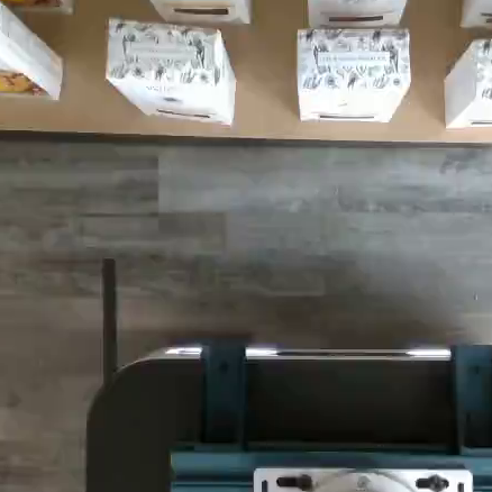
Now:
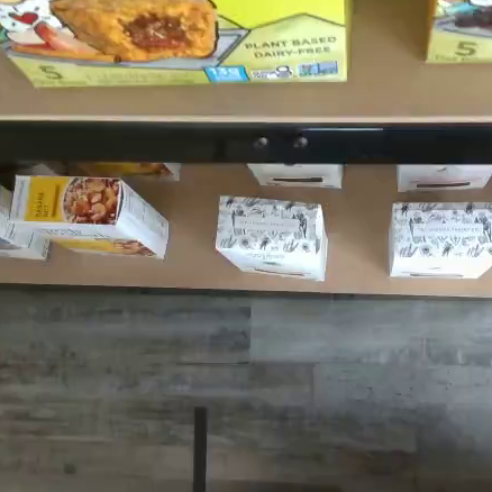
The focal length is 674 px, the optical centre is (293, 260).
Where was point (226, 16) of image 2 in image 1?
out of view
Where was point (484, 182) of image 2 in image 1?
[398, 17]
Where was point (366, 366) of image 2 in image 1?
[278, 215]
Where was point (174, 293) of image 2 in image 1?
[75, 141]
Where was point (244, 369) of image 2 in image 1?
[153, 219]
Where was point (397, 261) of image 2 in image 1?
[301, 95]
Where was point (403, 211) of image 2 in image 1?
[308, 38]
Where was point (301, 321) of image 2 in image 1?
[211, 170]
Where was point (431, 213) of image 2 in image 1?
[337, 41]
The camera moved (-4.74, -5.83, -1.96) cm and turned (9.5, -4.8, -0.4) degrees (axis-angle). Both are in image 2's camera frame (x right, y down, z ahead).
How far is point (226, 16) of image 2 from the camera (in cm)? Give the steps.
Same point in image 1: out of view, so can't triangulate
Depth ≈ 27.0 cm
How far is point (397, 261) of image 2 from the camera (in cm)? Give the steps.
Same point in image 1: (301, 95)
Lens distortion: small
Without the rotation = (301, 95) rotated by (-9.5, 4.8, 0.4) degrees = (358, 210)
Disparity in y = 210 - 261 = -51 px
Pixels from centre = 210 - 260 = -50 px
Depth = (focal length · move down - pixels from centre · move ahead) / disparity = (674 · (-5.83) - (-50) · (-1.96)) / (-51) = (-3929.42 - 98) / (-51) = -4027.42 / (-51) = 79.0 cm
